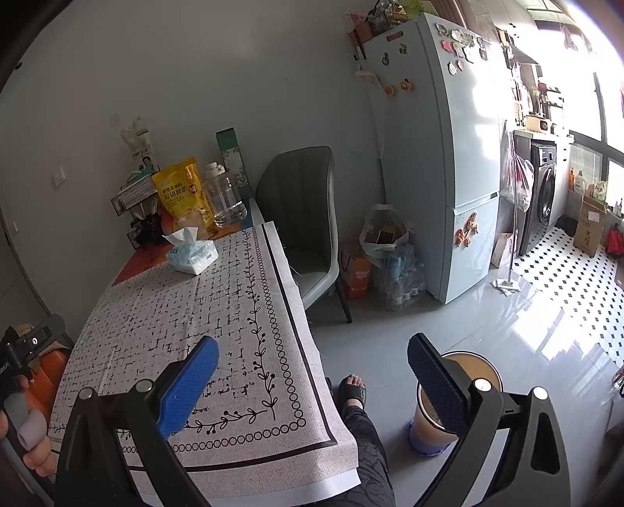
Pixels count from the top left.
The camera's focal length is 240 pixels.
Q1. At what distance from the camera does the spot at pixel (238, 387) appear (cm)? Reply in plain English.
A1. Close to 27.7 centimeters.

Q2. From where this photo was taken, how far away is the spot at pixel (487, 110) (cm)? Reply in plain English.
A2. About 69.4 centimeters.

Q3. I want to know how far the spot at pixel (307, 151) is from the spot at pixel (238, 387). In cm, please. Reply in plain English.
A3. Looks like 95.3 centimeters.

Q4. Which is nearer to the camera, would you say: the spot at pixel (451, 163) or the spot at pixel (307, 151)? Reply in plain English.
A4. The nearer one is the spot at pixel (451, 163).

Q5. What's the depth to the spot at pixel (196, 101) (cm)? Reply in plain English.
A5. Its depth is about 82.8 centimeters.

Q6. Report the depth value at the spot at pixel (275, 105). In cm, please. Reply in plain English.
A6. 95.2 centimeters or so.

Q7. Range to the spot at pixel (438, 251) (cm)? Reply in plain English.
A7. 107.4 centimeters.

